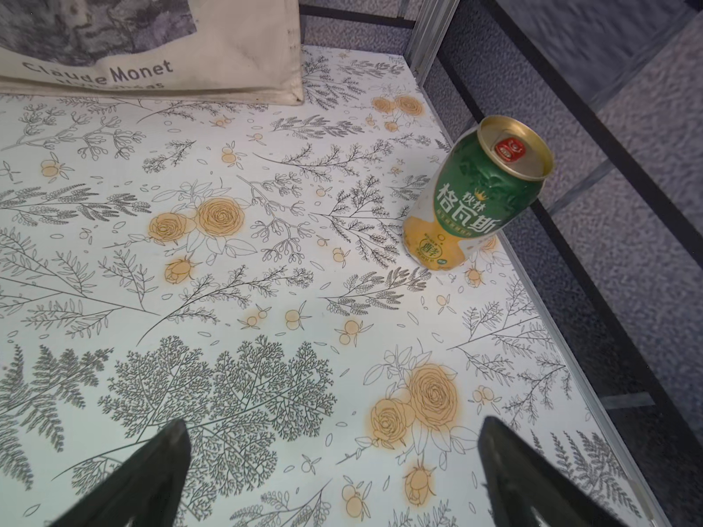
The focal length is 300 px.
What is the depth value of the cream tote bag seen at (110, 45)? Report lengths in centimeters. Around 21.6 cm.
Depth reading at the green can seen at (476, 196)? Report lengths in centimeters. Around 20.3 cm.
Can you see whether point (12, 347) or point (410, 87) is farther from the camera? Point (410, 87).
